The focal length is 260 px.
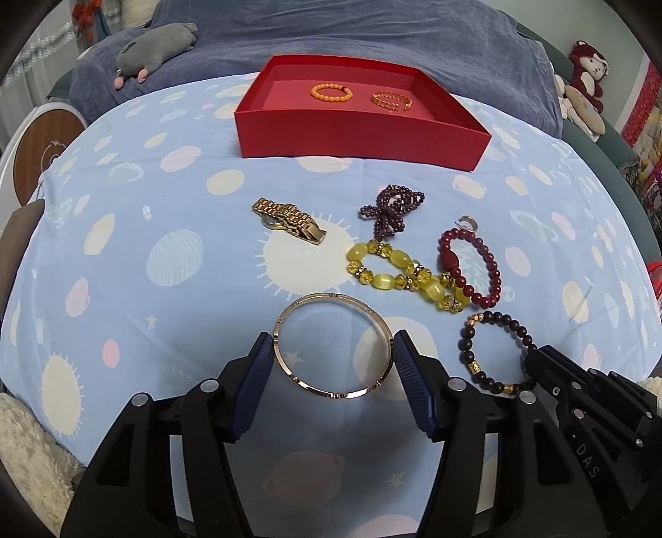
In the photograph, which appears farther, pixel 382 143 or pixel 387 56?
pixel 387 56

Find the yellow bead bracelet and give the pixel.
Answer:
(397, 258)

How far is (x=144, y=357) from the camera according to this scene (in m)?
0.118

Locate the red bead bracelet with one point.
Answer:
[449,258]

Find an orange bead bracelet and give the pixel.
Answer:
[313,92]

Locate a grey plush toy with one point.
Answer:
(157, 43)

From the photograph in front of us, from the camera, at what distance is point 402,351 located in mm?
104

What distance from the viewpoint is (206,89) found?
1.065 ft

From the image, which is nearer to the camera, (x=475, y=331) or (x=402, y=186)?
(x=475, y=331)

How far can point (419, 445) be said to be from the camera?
4.25 inches

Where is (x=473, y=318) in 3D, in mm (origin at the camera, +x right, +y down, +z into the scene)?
(92, 32, 145)

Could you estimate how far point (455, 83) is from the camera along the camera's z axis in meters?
0.668

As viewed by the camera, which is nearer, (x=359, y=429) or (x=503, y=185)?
(x=359, y=429)

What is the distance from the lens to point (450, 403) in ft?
0.225

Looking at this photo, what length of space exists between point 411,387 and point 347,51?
3.194 ft

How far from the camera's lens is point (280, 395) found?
0.119 m

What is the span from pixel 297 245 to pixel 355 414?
0.110m

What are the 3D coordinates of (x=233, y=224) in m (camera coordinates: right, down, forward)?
(-0.071, -0.032, 0.172)

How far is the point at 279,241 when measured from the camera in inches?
6.61

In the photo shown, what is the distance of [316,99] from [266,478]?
0.391 m

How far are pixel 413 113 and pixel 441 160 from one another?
13.4cm

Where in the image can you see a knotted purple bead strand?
(389, 211)

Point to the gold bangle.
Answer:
(331, 295)
